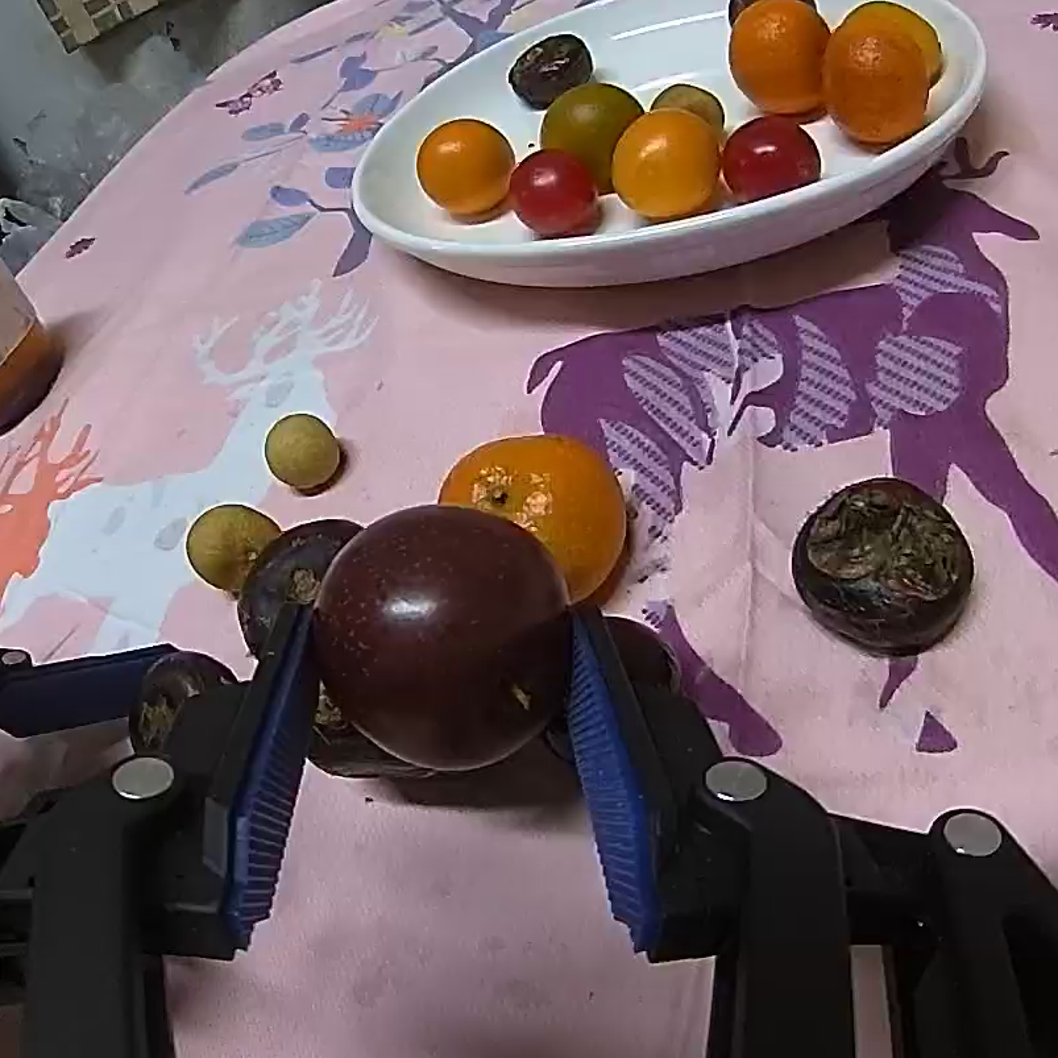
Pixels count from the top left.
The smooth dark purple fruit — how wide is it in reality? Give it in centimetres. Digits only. 3.7
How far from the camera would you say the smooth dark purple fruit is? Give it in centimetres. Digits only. 10.8
